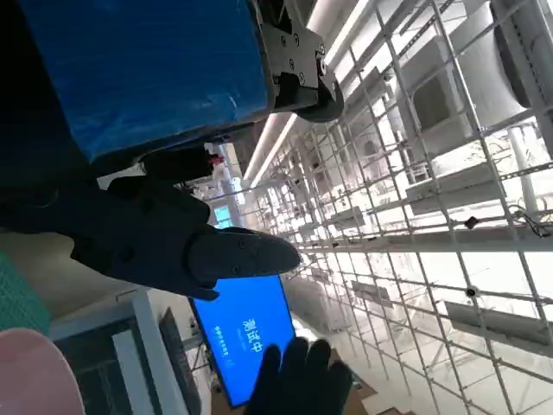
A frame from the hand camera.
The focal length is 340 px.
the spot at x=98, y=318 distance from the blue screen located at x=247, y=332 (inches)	20
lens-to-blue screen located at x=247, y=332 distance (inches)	50
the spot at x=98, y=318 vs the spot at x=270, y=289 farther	spot at x=270, y=289
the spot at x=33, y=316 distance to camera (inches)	19
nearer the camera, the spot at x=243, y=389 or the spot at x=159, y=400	spot at x=159, y=400
